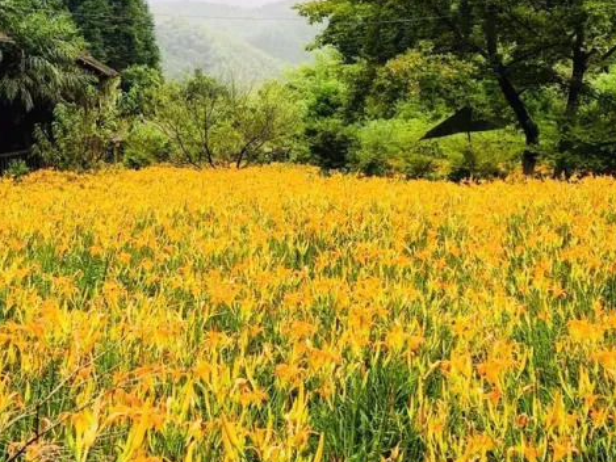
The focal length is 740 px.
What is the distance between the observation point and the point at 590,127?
48.5ft

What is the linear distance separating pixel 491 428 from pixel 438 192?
23.7 ft

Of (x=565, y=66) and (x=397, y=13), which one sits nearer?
(x=397, y=13)

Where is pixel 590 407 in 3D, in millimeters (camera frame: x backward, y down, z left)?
(-2540, 512, -822)

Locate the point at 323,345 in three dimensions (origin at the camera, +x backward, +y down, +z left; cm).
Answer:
(-313, 45, -4)

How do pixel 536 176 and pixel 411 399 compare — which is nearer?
pixel 411 399

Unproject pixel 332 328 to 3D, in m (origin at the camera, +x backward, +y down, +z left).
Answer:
(-3.22, 0.39, -0.08)

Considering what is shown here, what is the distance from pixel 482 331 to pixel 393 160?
12605 millimetres

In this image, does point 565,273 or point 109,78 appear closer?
point 565,273

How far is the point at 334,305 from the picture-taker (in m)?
3.88

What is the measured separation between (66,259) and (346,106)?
1155 cm

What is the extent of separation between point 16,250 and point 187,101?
13.0 meters

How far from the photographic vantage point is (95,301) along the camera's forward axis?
3766 mm

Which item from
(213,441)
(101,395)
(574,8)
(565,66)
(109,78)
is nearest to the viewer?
(101,395)

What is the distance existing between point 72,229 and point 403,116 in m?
14.8

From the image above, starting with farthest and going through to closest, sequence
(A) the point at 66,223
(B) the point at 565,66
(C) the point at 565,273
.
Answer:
(B) the point at 565,66 → (A) the point at 66,223 → (C) the point at 565,273

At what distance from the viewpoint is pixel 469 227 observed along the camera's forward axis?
21.2 feet

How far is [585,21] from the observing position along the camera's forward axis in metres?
14.0

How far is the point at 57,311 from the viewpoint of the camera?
9.66 ft

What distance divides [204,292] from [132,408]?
2417 millimetres

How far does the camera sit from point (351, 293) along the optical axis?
395 cm

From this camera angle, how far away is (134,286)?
444 centimetres

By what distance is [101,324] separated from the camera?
3.27 metres
